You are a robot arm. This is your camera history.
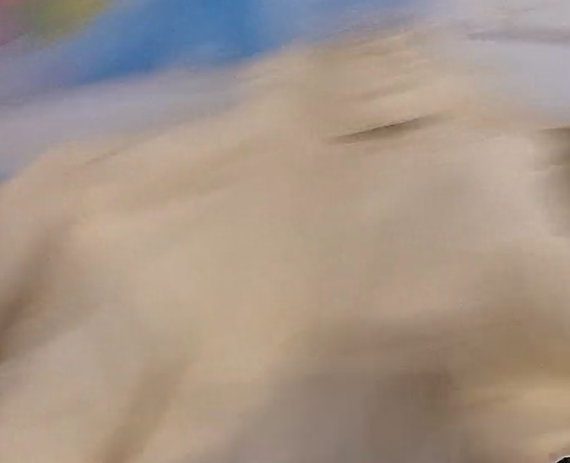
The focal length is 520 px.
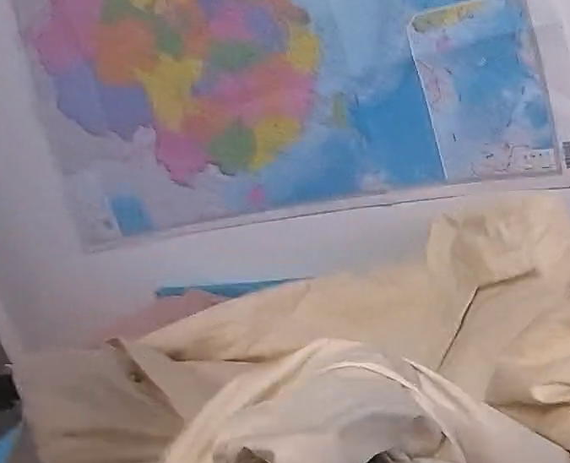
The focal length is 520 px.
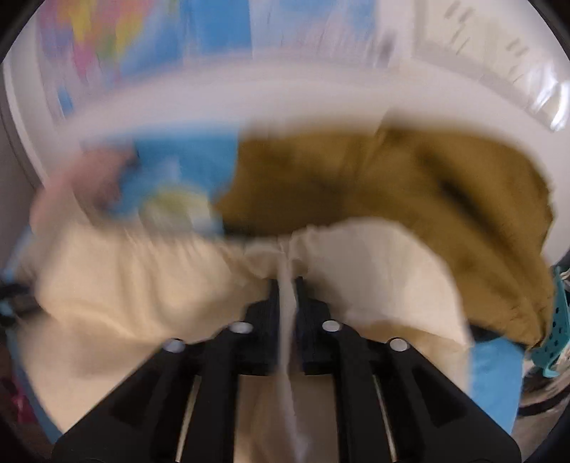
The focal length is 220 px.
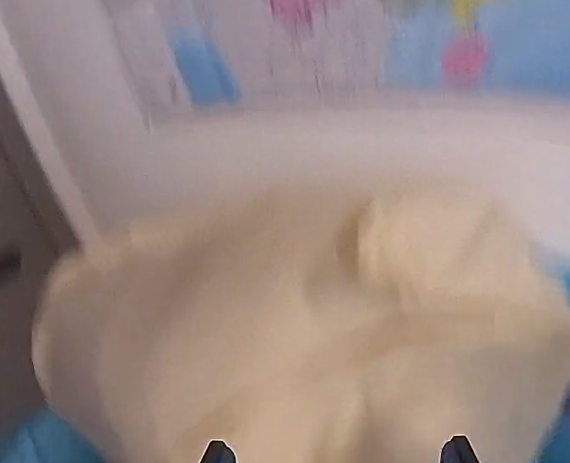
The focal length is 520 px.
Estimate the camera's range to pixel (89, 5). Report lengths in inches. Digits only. 24.5
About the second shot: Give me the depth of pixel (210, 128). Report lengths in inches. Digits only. 24.9
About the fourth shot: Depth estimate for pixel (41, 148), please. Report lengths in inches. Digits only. 48.7
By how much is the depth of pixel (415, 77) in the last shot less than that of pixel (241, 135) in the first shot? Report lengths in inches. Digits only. 4.3
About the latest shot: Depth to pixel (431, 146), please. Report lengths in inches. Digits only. 13.0
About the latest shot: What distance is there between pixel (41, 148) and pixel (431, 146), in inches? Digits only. 46.1
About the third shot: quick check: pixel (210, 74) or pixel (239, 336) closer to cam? pixel (239, 336)
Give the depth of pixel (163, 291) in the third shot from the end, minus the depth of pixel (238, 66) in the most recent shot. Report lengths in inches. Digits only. 14.7
